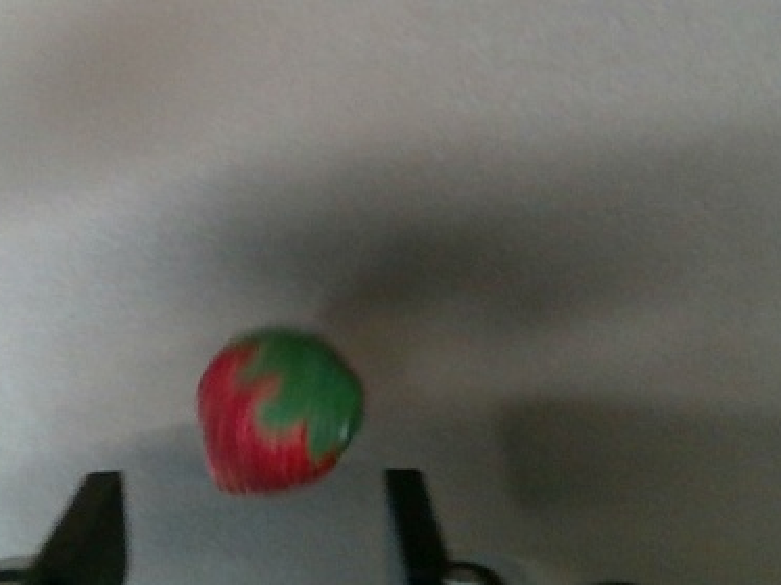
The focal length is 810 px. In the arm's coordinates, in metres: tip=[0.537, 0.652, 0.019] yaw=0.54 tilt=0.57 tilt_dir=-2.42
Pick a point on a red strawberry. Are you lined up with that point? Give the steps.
Red strawberry: pixel (282, 400)
Going straight down, the gripper lands at: (309, 468)
Gap right in the image ≈ 0.008 m, after correcting for the viewing angle (in raw pixels, the point is left of the landing spot)
Gap up in the image ≈ 0.028 m
Image right, in the arm's axes = (cos(yaw), sin(yaw)) = (cos(0.54), sin(0.54)) = (0.858, 0.514)
Image up, in the arm's axes = (-sin(yaw), cos(yaw)) = (-0.514, 0.858)
Move = gap right · image right + gap up · image up = 0.008 · (0.858, 0.514) + 0.028 · (-0.514, 0.858) = (-0.008, 0.028) m
Goal = tip + move = (0.537, 0.652) + (-0.008, 0.028) = (0.529, 0.680) m
Length of the move = √((-0.008)² + 0.028²) = 0.029 m
Lined up (within 0.02 m)? 0.029 ≥ 0.02, so no
